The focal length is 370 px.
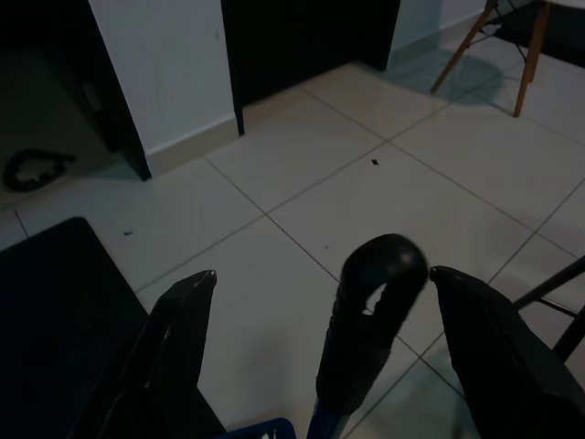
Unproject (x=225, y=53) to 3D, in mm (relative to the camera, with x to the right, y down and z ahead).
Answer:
(-196, -501, 1115)

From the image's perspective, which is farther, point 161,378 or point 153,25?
point 153,25

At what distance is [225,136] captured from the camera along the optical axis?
1.287 m

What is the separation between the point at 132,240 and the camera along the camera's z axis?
1.038 m

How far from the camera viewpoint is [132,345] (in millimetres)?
73

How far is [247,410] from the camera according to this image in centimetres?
77.5

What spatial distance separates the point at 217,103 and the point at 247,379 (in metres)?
0.830

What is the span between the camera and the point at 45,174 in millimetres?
1199

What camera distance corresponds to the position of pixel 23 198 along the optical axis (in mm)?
1154

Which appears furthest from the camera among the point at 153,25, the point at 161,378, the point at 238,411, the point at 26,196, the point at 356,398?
the point at 26,196

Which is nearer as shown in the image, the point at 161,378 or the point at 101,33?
the point at 161,378

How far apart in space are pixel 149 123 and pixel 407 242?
1129mm

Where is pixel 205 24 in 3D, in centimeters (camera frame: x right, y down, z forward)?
(-23.6, -54.4, 102.9)

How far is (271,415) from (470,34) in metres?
1.439

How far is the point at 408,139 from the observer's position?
130.3 cm

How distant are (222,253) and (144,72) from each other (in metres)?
0.535

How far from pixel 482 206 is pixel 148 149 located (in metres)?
1.016

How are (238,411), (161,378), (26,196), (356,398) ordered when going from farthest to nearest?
(26,196)
(238,411)
(356,398)
(161,378)

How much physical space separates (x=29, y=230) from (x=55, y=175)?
8.91 inches

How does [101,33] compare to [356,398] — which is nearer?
[356,398]

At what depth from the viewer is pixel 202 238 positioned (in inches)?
41.00

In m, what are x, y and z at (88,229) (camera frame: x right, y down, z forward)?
(-0.581, 0.026, 1.070)

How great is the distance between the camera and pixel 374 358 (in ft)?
0.374
